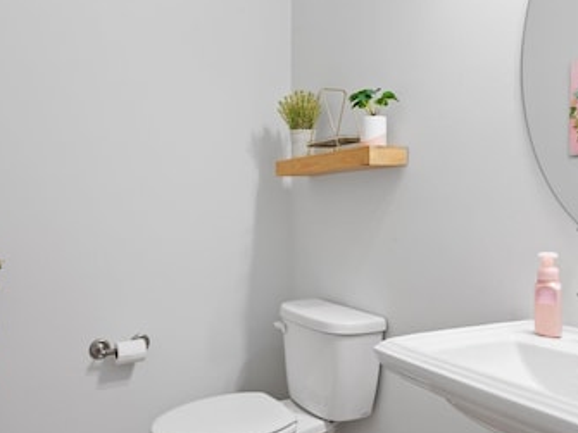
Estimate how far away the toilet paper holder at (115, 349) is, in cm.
177.1
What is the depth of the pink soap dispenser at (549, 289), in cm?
104.7
